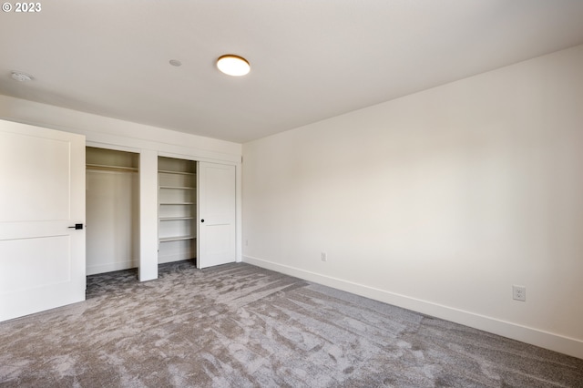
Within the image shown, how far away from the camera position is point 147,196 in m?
3.97

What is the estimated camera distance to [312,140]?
3949 mm

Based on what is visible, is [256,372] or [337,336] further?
[337,336]

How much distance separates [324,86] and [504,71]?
1665 millimetres

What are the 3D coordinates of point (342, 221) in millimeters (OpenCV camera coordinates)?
(719, 395, 3543)

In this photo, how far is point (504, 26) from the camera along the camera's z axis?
1.79 meters

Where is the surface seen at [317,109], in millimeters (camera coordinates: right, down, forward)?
(353, -1147, 3389)

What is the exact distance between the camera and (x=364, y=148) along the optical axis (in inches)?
130

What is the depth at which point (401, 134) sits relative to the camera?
297 centimetres

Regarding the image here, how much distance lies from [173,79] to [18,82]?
1.61 metres

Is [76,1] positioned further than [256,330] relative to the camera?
No

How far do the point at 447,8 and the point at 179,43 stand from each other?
6.29 ft

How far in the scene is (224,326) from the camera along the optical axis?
8.05 ft

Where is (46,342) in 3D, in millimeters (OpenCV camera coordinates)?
(-2130, 1292, 2160)

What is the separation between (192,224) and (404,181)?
14.3ft

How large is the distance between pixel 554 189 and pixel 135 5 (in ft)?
11.2

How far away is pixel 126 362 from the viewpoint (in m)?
1.90

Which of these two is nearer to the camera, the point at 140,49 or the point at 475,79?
the point at 140,49

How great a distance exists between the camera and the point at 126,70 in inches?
92.6

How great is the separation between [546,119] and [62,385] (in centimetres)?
418

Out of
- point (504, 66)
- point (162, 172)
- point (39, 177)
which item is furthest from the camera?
point (162, 172)

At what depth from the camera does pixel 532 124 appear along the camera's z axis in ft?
7.14

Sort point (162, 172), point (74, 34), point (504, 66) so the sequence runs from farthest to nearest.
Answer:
1. point (162, 172)
2. point (504, 66)
3. point (74, 34)
